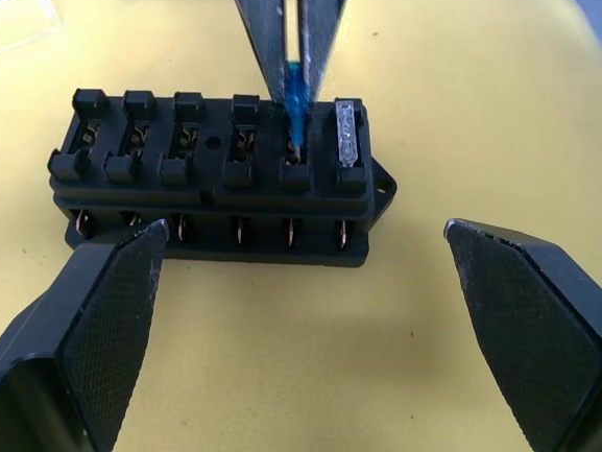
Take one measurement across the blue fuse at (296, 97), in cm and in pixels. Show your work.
Physical span ≈ 2.4 cm
Edges: (296, 62), (296, 157)
Span in the image = 157 - 62 = 95 px
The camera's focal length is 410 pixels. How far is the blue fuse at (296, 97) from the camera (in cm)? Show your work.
Distance from the camera = focal length · physical span / span in the image = 410 · 2.4 / 95 = 10.4 cm
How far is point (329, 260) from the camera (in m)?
0.115
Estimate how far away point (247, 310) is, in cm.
11.4
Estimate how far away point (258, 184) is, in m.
0.105
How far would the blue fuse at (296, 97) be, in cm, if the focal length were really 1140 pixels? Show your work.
Distance from the camera = focal length · physical span / span in the image = 1140 · 2.4 / 95 = 28.8 cm
